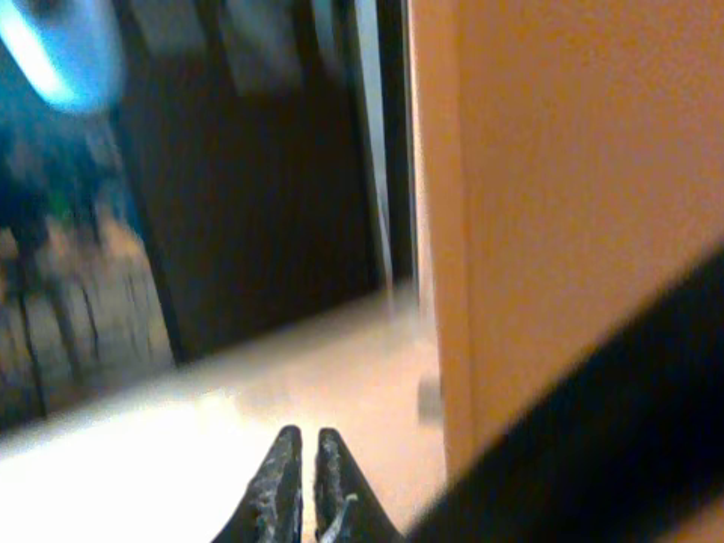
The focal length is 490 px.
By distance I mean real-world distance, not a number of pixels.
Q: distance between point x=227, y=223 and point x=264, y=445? 22.1 cm
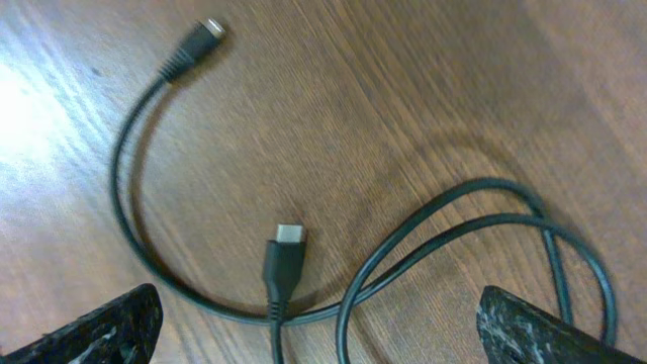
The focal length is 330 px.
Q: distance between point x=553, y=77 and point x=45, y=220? 31.0 cm
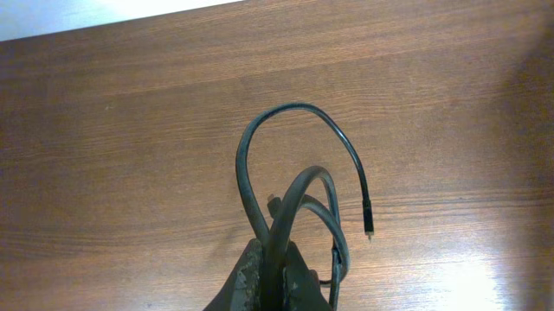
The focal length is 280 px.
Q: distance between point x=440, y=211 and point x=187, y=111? 44.5 cm
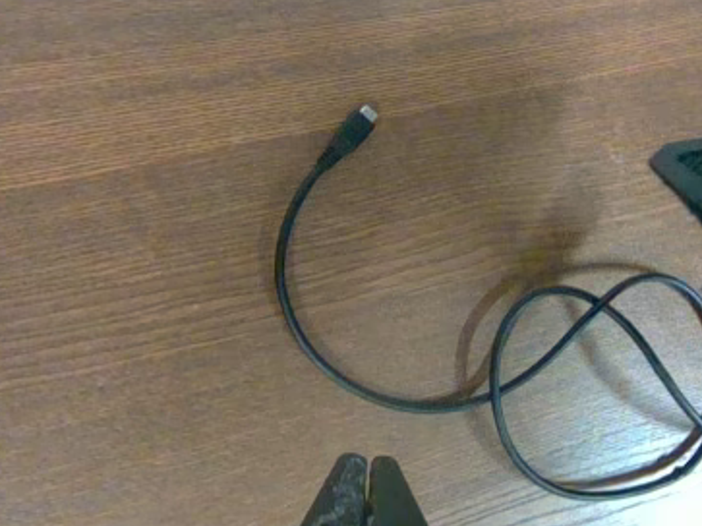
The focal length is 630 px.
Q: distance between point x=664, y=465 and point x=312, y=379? 23.5 cm
